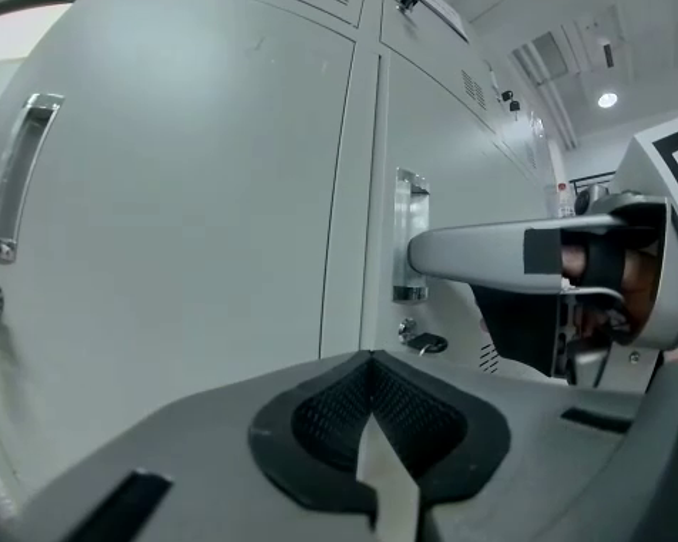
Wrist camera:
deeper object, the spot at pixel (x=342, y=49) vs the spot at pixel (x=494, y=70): The spot at pixel (x=494, y=70).
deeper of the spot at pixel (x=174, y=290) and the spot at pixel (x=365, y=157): The spot at pixel (x=365, y=157).
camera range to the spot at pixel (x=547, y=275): 7 centimetres.
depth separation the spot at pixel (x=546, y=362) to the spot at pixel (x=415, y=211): 8 centimetres.
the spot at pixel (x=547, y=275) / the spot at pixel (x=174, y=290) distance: 18 centimetres.
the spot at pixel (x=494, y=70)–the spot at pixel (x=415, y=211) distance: 59 centimetres.
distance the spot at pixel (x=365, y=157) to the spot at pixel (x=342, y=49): 12 centimetres.
